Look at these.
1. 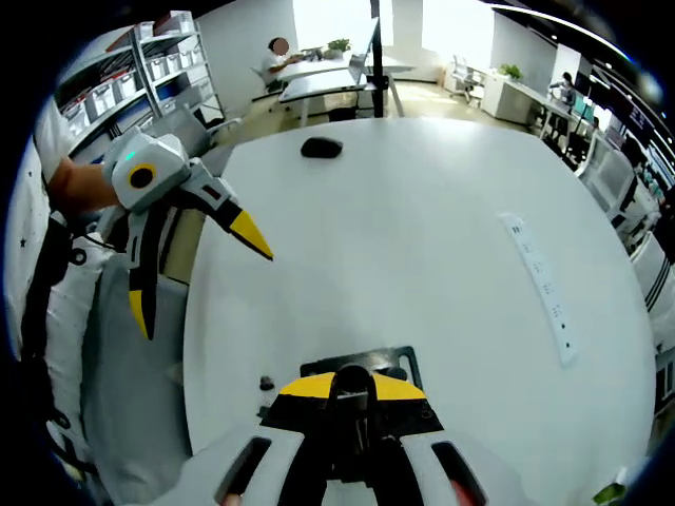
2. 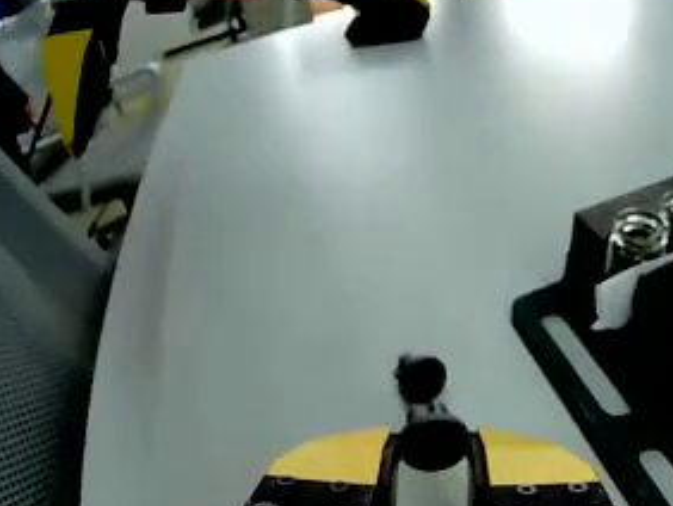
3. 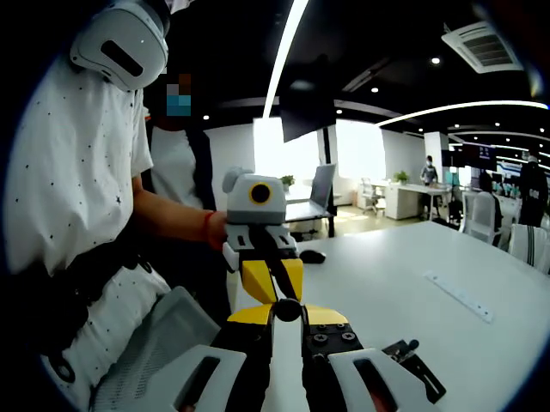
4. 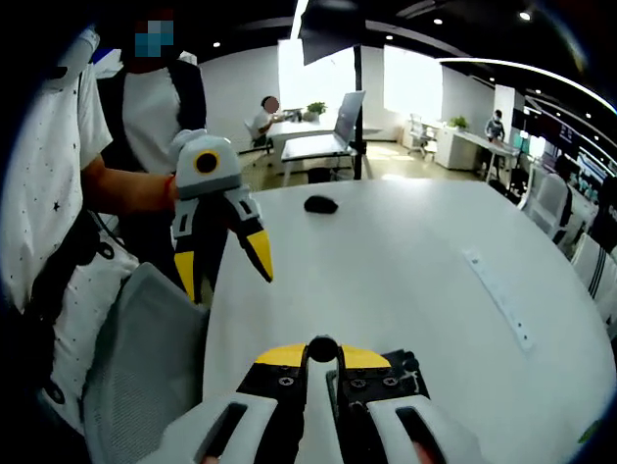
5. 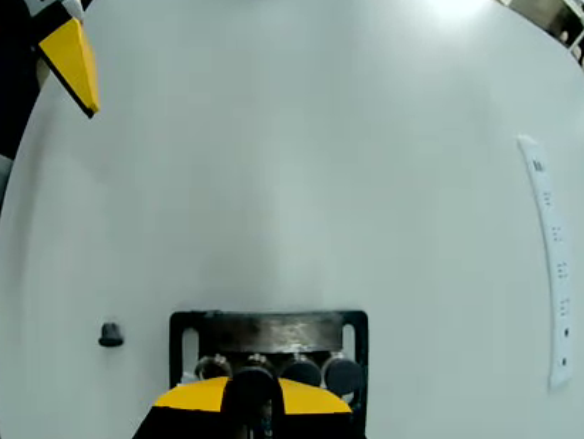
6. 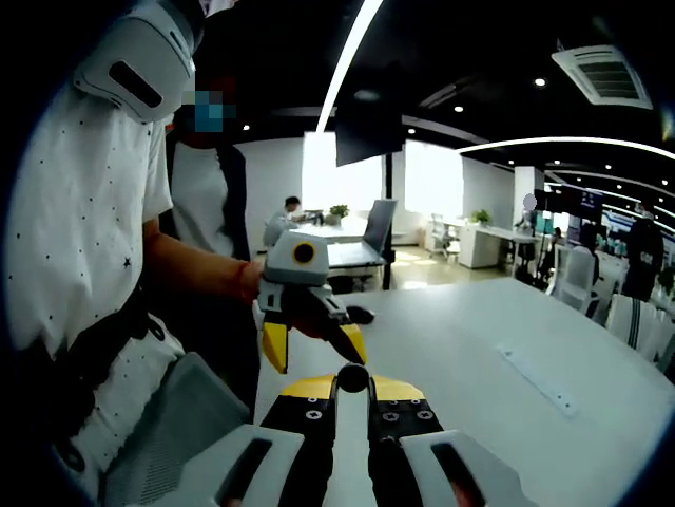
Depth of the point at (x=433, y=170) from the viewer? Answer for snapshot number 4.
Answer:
Roughly 119.7 inches
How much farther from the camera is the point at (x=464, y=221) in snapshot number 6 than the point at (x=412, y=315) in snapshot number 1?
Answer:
156.9 inches
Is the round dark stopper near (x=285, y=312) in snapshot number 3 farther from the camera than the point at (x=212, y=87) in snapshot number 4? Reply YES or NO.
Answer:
NO
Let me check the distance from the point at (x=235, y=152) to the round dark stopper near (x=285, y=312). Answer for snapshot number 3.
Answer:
Roughly 176.9 inches
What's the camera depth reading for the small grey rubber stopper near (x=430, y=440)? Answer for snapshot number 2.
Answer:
Roughly 4.8 inches
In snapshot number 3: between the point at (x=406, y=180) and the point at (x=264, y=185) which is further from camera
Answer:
The point at (x=406, y=180)
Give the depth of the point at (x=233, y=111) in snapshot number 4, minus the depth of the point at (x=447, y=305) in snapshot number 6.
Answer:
109.3 inches
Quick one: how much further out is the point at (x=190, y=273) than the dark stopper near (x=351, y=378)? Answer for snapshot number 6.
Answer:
Roughly 7.8 inches
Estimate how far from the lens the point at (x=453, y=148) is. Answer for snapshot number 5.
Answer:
Roughly 10.6 inches
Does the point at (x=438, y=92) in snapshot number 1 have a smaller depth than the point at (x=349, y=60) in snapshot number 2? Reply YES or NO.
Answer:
NO
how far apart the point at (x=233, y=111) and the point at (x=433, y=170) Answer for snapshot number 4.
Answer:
Roughly 154.9 inches
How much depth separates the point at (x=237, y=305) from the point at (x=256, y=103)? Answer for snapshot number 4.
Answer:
Roughly 123.1 inches
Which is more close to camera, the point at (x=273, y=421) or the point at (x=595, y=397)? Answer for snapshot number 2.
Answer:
The point at (x=595, y=397)
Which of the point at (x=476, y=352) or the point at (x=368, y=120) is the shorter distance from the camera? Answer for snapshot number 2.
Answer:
The point at (x=476, y=352)
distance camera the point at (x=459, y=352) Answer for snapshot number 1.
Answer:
Roughly 9.6 inches
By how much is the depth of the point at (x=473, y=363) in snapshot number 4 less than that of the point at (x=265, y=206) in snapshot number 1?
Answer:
7.2 inches
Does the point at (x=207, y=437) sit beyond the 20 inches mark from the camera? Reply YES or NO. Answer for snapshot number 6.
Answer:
NO
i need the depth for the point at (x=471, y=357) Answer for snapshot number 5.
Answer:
Roughly 8.2 inches
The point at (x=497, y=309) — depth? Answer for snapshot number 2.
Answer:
Roughly 8.2 inches
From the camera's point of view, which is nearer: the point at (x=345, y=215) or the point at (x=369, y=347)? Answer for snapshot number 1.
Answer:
The point at (x=369, y=347)
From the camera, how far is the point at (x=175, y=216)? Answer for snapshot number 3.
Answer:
Roughly 11.9 inches
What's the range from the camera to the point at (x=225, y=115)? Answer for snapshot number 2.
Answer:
Roughly 18.1 inches
